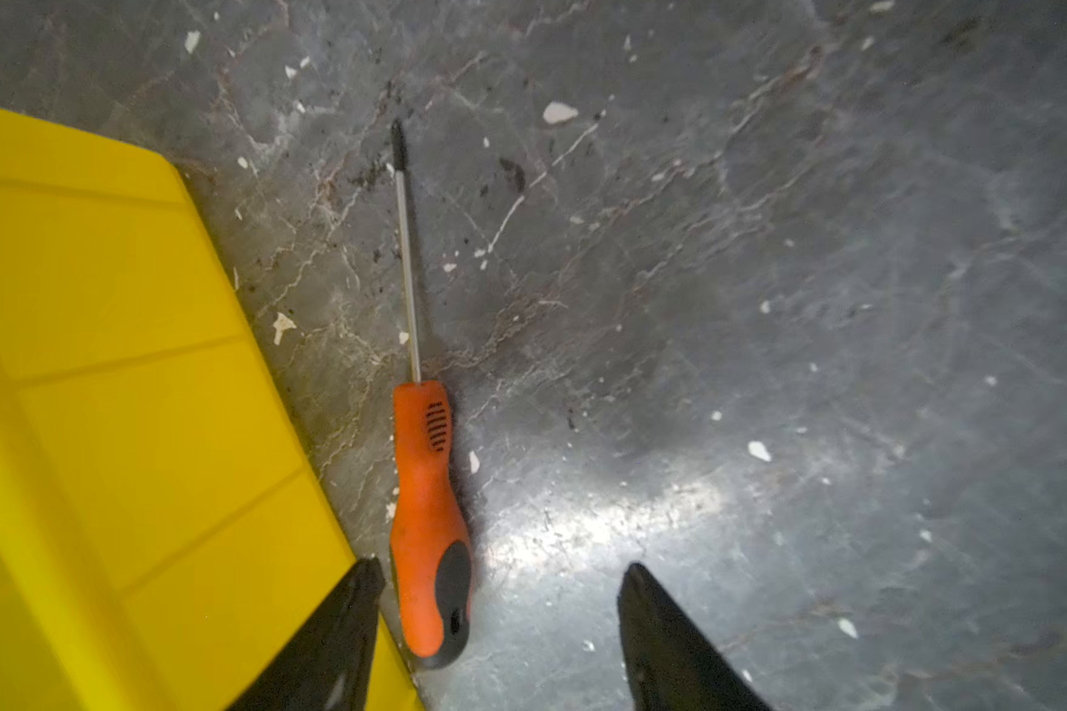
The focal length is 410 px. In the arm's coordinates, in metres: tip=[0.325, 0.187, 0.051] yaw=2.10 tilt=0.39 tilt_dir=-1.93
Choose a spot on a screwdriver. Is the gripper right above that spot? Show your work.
Screwdriver: pixel (429, 530)
Spot straight below the gripper: (532, 488)
Error right in the picture ≈ -0.028 m
Error up in the picture ≈ -0.007 m
Picture right, in the arm's axes = (cos(yaw), sin(yaw)) = (cos(2.10), sin(2.10)) = (-0.505, 0.863)
Picture up, in the arm's axes = (-sin(yaw), cos(yaw)) = (-0.863, -0.505)
Move = error right × picture right + error up × picture up = -0.028 × (-0.505, 0.863) + (-0.007) × (-0.863, -0.505) = (0.020, -0.021) m
New position = tip + move = (0.325, 0.187) + (0.020, -0.021) = (0.345, 0.166) m
Distance to move = √(0.020² + (-0.021)²) = 0.029 m
Lined up (within 0.02 m)? 0.029 ≥ 0.02, so no
